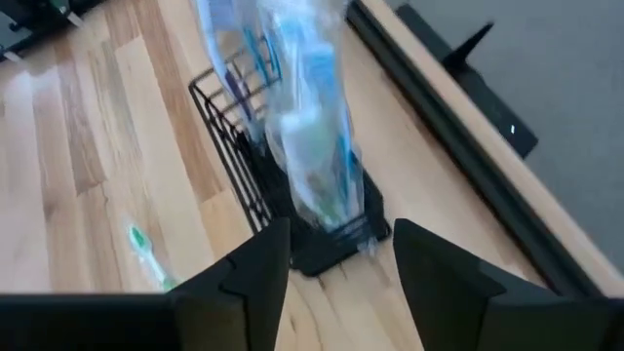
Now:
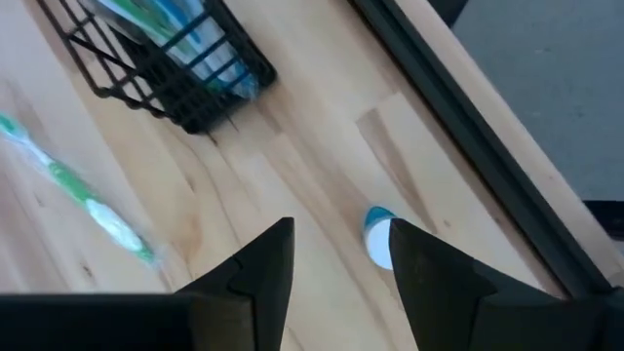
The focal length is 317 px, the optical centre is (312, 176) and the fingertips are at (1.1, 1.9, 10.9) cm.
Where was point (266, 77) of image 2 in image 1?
[383, 235]
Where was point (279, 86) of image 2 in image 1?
[390, 240]
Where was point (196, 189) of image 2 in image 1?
[297, 330]
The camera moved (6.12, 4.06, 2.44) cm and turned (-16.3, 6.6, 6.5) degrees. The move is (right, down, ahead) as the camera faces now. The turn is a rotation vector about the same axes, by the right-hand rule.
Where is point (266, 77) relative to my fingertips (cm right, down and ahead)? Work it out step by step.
Match in image 1: (383, 235)
Lens distortion: small
Corrected for the turn = (383, 235) rotated by (16.3, -6.6, -6.5) degrees = (346, 138)
Disparity in x = 346 - 266 = 80 px
Pixels from centre = 346 - 312 = 34 px
Depth = (focal length * move right - pixels from centre * move ahead) / disparity = (317 * 6.12 - 34 * 2.44) / 80 = (1940.04 - 82.96) / 80 = 1857.08 / 80 = 23.2 cm
Right of the camera = (x - centre x) * depth / focal length = (266 - 312) * 23.2 / 317 = -3.4 cm
Down from the camera = (y - centre y) * depth / focal length = (77 - 176) * 23.2 / 317 = -7.2 cm
From the fingertips = (right, down, depth) - fingertips = (-3.4, -7.2, 23.2) - (1.1, 1.9, 10.9) = (-4.5, -9.1, 12.3) cm
Would the fingertips close on that exact spot? no
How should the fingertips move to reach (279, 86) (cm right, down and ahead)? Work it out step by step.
Match in image 1: (390, 240)
Lens distortion: small
Corrected for the turn = (390, 240) rotated by (16.3, -6.6, -6.5) degrees = (353, 142)
Disparity in x = 353 - 279 = 74 px
Pixels from centre = 353 - 312 = 41 px
Depth = (focal length * move right - pixels from centre * move ahead) / disparity = (317 * 6.12 - 41 * 2.44) / 74 = (1940.04 - 100.04) / 74 = 1840 / 74 = 24.9 cm
Right of the camera = (x - centre x) * depth / focal length = (279 - 312) * 24.9 / 317 = -2.6 cm
Down from the camera = (y - centre y) * depth / focal length = (86 - 176) * 24.9 / 317 = -7.1 cm
From the fingertips = (right, down, depth) - fingertips = (-2.6, -7.1, 24.9) - (1.1, 1.9, 10.9) = (-3.7, -9.0, 14.0) cm
Would the fingertips close on that exact spot? no
